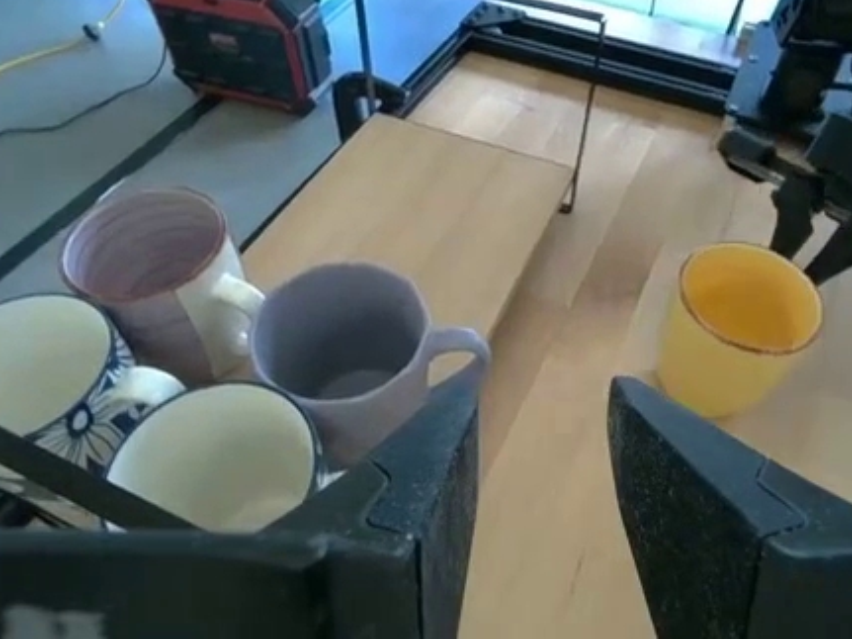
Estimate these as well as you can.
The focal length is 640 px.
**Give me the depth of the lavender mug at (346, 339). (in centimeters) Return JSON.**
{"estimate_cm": 35.6}

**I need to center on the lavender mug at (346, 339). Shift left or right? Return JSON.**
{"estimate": "left"}

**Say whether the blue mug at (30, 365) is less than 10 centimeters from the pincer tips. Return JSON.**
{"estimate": false}

